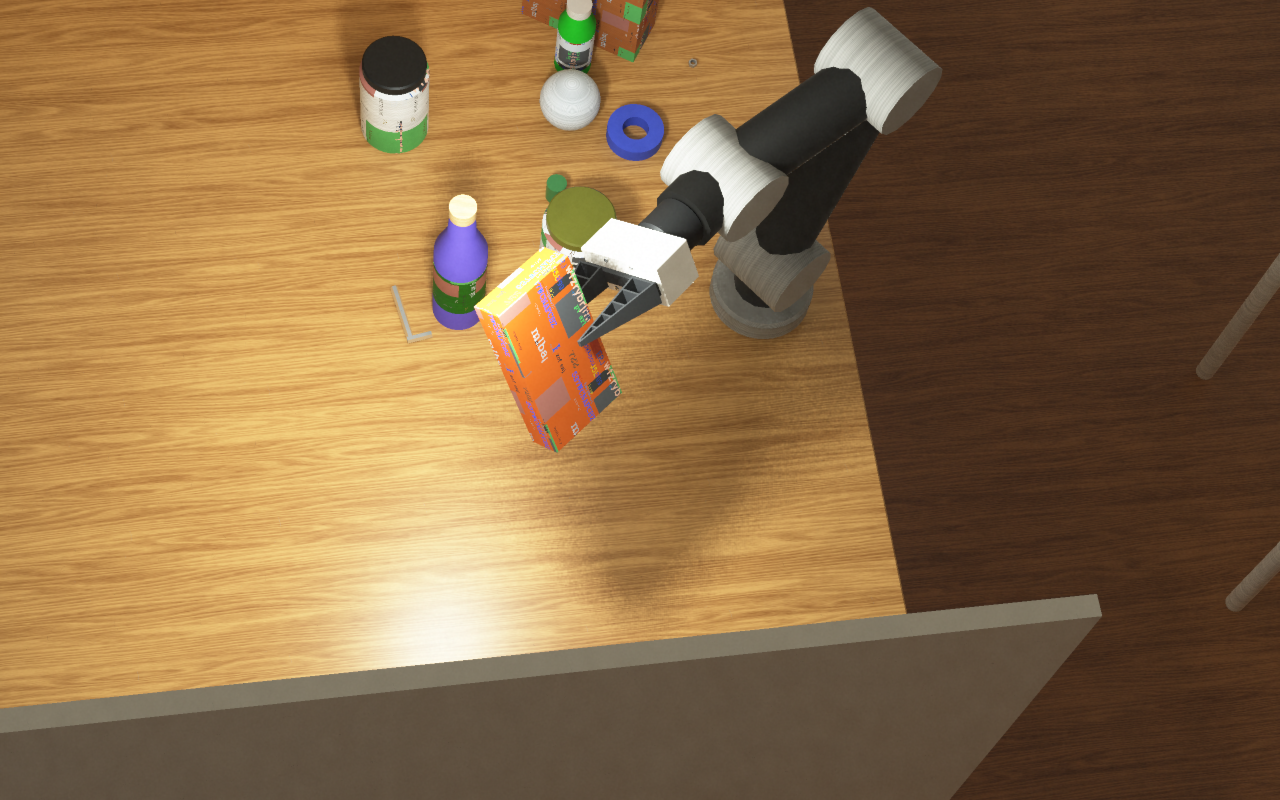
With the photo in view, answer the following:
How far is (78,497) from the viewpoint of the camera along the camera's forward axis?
245.0 centimetres

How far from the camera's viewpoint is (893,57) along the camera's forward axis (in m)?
2.292

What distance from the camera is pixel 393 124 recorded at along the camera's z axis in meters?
2.607

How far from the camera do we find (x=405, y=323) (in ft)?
8.430

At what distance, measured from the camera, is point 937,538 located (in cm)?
330.9

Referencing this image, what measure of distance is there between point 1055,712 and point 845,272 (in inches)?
29.73

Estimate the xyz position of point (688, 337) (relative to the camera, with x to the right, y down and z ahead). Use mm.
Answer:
(56, -73, 2605)

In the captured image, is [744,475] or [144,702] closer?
[144,702]

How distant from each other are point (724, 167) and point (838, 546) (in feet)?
1.587

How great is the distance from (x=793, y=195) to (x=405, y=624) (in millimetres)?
628

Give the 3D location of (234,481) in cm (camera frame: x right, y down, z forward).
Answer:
(-44.8, 9.0, 247.5)

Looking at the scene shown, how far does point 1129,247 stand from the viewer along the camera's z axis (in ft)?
11.666

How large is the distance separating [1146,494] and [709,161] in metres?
1.349

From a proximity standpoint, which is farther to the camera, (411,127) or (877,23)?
(411,127)

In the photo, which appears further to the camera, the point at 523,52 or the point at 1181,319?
the point at 1181,319

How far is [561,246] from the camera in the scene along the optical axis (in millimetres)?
2543

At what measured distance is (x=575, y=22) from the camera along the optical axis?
2.649 metres
